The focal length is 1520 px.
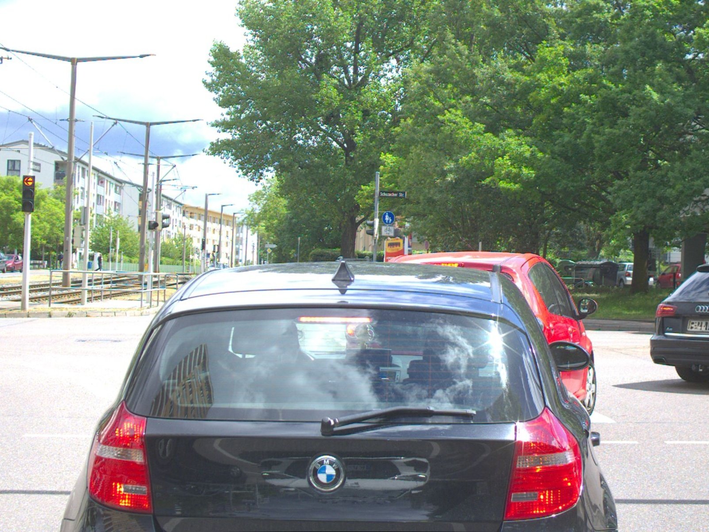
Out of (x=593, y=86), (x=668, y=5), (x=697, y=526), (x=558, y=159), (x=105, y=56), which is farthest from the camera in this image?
(x=105, y=56)

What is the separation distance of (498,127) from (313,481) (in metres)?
46.6

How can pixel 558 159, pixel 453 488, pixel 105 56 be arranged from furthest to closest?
pixel 105 56, pixel 558 159, pixel 453 488

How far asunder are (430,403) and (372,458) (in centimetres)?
55

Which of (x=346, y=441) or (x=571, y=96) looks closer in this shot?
(x=346, y=441)

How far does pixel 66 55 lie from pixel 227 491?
60711mm

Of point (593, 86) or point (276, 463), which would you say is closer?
point (276, 463)

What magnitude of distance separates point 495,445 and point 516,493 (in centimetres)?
16

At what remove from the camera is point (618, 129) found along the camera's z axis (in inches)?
1657

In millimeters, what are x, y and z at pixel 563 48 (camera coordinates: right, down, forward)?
(6381, -6567, 46303)

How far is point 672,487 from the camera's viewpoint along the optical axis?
31.5 ft

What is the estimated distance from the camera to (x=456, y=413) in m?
4.42

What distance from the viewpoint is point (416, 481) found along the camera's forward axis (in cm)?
410

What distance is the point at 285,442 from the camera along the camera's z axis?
4.30 m

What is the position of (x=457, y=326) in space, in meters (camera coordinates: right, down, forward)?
(0.30, 0.17, 4.38)

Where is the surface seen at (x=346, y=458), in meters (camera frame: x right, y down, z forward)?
(-0.02, 0.52, 4.11)

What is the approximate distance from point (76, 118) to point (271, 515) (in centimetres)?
6035

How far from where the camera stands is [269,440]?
4209mm

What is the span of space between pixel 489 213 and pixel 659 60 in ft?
42.3

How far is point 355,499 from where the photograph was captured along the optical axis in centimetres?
407

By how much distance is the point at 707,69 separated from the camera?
143 ft

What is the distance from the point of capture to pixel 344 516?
4109 millimetres

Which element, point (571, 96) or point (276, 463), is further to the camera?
point (571, 96)
